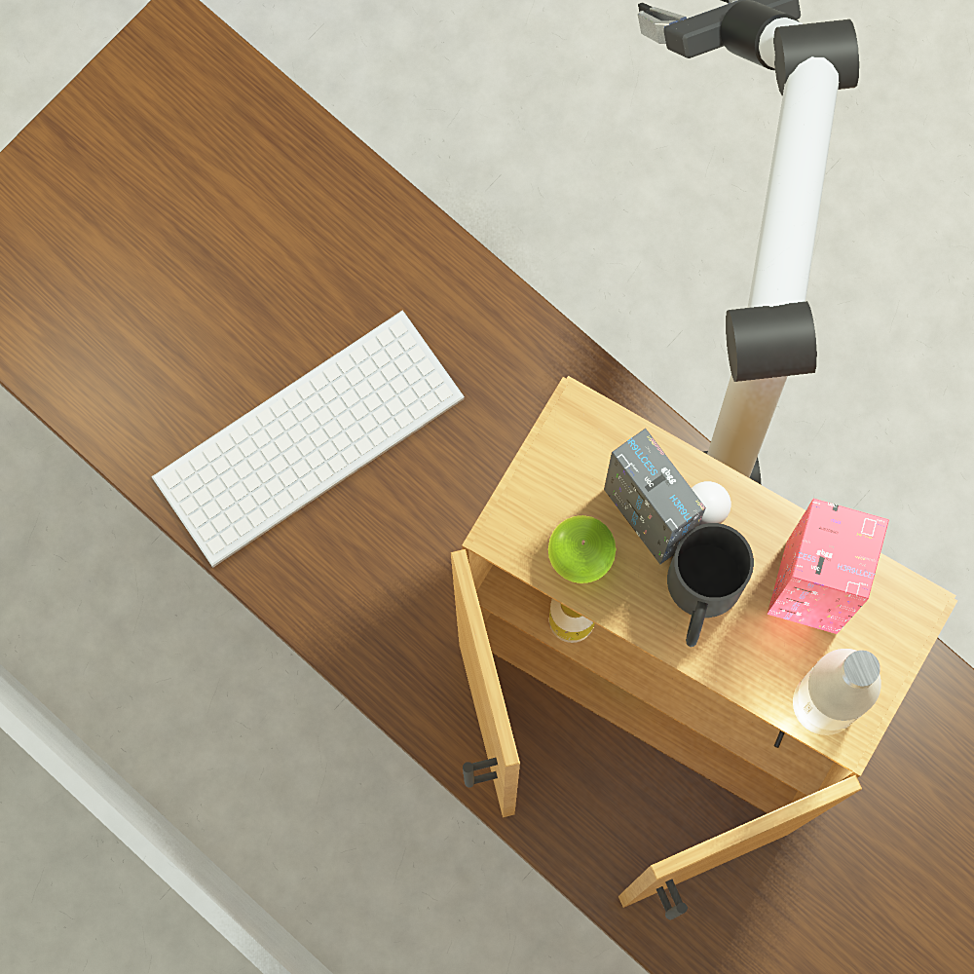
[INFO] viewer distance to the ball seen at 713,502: 2.3 m
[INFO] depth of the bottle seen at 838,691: 2.1 m
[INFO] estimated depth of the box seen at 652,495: 2.1 m
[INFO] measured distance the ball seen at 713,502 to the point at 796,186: 0.3 m
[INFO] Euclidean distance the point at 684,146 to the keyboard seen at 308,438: 1.2 m
